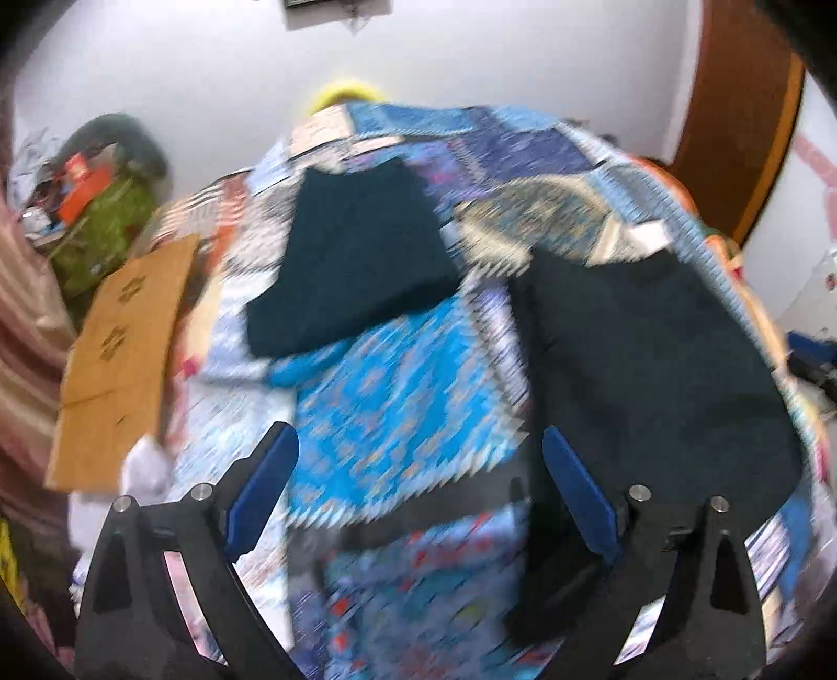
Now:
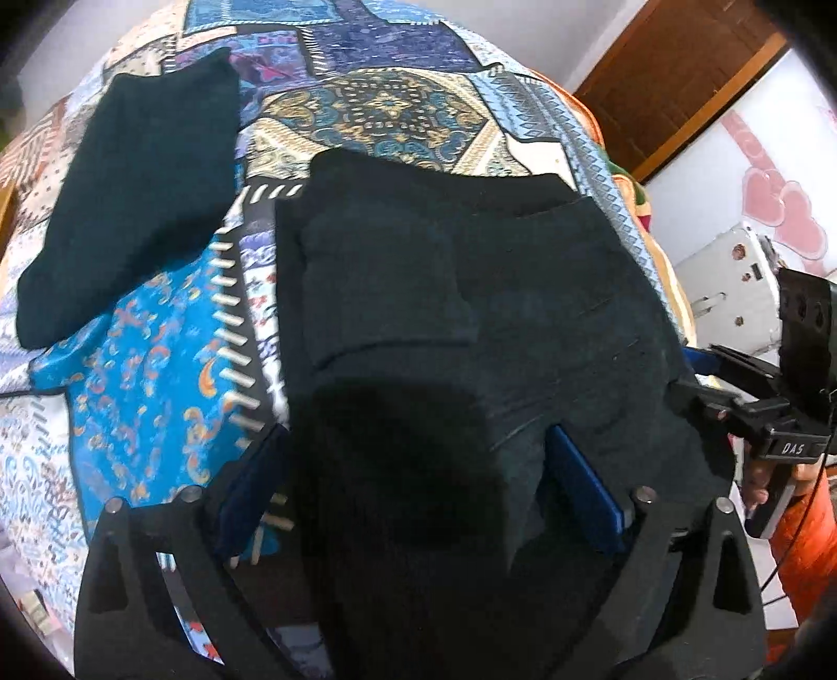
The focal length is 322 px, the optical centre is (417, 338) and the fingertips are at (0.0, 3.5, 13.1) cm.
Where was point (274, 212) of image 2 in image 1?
[506, 286]
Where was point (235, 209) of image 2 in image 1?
[467, 280]
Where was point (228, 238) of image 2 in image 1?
[466, 298]
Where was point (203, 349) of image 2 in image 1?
[458, 368]
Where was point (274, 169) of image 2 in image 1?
[490, 256]
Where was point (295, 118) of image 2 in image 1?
[487, 221]
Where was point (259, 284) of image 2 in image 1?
[495, 329]
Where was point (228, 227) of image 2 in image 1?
[464, 291]
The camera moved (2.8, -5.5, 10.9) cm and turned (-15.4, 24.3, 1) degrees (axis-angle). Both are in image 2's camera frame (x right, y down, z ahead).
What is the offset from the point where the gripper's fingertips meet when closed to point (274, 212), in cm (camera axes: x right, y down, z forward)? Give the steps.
In image 1: (506, 286)
Lens distortion: too large to triangulate
Estimated depth ≈ 14.5 cm
Right of the camera ≈ -7.4 cm
Down from the camera ≈ -6.5 cm
From the fingertips = (right, down, depth) - fingertips = (-7.4, -6.5, 14.5) - (0.0, 3.5, 13.1) = (-7.4, -10.0, 1.4) cm
Between the fingers? no
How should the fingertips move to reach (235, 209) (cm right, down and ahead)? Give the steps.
In image 1: (467, 280)
Lens distortion: too large to triangulate
Estimated depth ≈ 14.1 cm
Right of the camera ≈ -9.7 cm
Down from the camera ≈ -6.9 cm
From the fingertips = (right, down, depth) - fingertips = (-9.7, -6.9, 14.1) - (0.0, 3.5, 13.1) = (-9.7, -10.4, 1.0) cm
Between the fingers? no
